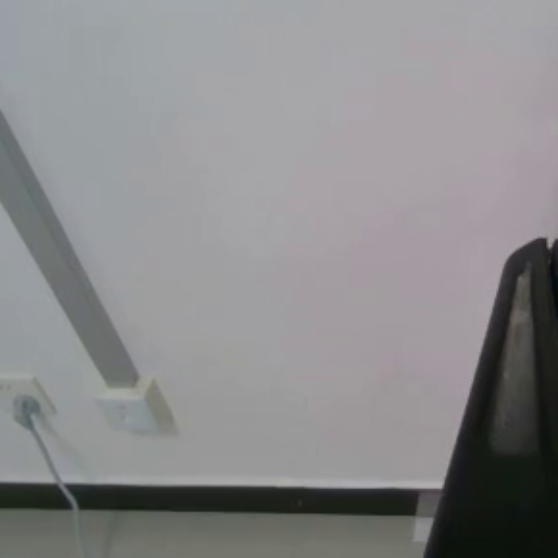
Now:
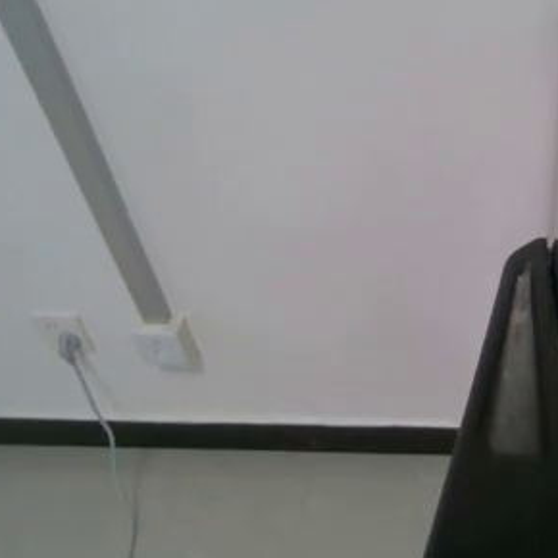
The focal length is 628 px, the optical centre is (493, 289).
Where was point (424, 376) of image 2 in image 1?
[419, 438]
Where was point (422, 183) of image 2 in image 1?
[414, 238]
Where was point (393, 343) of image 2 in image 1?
[384, 405]
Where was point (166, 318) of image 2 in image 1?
[132, 381]
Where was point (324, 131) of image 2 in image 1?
[301, 182]
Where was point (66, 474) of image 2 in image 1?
[27, 542]
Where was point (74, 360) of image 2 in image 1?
[31, 424]
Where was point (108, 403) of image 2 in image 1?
[70, 466]
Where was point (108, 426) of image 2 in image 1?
[67, 489]
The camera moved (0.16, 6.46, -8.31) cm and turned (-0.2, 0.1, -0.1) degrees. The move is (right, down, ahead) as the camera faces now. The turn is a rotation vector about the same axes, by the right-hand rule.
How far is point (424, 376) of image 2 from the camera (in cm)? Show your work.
Match in image 1: (419, 438)
Lens distortion: small
Corrected for the turn = (419, 438) rotated by (0.2, -0.1, 0.1) degrees = (418, 436)
Disparity in y = 436 − 376 = 60 px
Pixels from centre = 436 − 289 = 147 px
Depth = (focal length × move down − pixels from centre × move ahead) ÷ disparity = (628 × 6.46 − 147 × (-8.31)) ÷ 60 = (4056.88 − (-1221.57)) ÷ 60 = 5278.45 ÷ 60 = 88.0 cm
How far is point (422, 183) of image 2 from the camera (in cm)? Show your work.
Match in image 1: (414, 238)
Lens distortion: small
Corrected for the turn = (414, 238) rotated by (0.2, -0.1, 0.1) degrees = (413, 236)
Disparity in y = 236 − 183 = 53 px
Pixels from centre = 236 − 289 = -53 px
Depth = (focal length × move down − pixels from centre × move ahead) ÷ disparity = (628 × 6.46 − (-53) × (-8.31)) ÷ 53 = (4056.88 − 440.43) ÷ 53 = 3616.45 ÷ 53 = 68.2 cm
